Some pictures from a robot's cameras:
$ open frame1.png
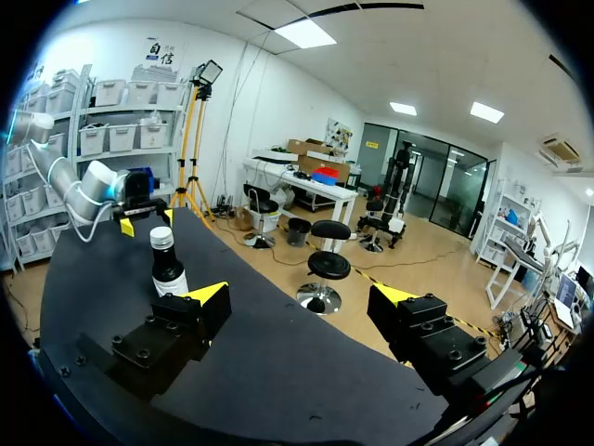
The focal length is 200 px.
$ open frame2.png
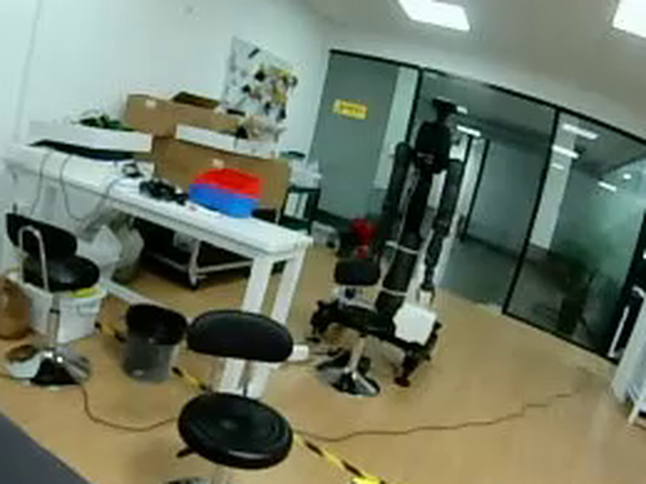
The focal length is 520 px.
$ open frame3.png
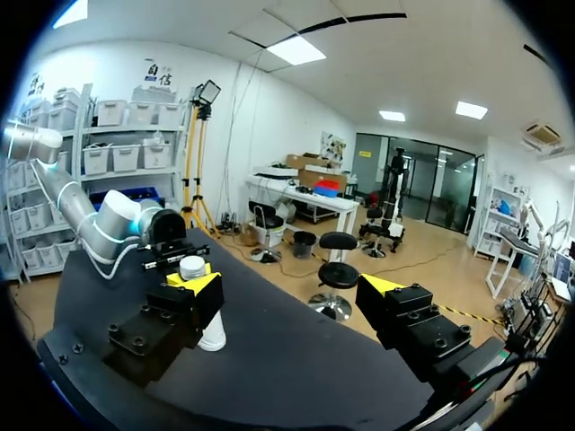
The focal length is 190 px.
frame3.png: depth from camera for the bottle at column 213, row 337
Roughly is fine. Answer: Around 0.3 m.
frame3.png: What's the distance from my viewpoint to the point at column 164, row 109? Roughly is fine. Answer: Roughly 1.3 m from the viewpoint.
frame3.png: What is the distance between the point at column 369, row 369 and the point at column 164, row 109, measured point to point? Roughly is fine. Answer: It's about 2.2 m.
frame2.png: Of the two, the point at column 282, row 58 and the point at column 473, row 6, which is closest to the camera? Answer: The point at column 473, row 6 is closer.
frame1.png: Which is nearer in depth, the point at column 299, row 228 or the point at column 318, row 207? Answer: the point at column 299, row 228
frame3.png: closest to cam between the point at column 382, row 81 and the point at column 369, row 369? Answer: The point at column 369, row 369 is closer to the camera.
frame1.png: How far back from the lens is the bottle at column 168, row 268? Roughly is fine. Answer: It's about 0.3 m away.
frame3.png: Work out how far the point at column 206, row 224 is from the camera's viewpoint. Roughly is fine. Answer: Around 2.4 m.
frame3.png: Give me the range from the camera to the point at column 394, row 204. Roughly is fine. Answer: I'd say 2.6 m.
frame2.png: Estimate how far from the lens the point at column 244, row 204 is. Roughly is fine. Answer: Somewhere near 2.1 m.
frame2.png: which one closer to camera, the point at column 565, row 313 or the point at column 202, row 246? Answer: It looks like the point at column 202, row 246 is nearer.
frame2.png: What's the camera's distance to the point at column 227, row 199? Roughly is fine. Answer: 2.1 m, roughly.
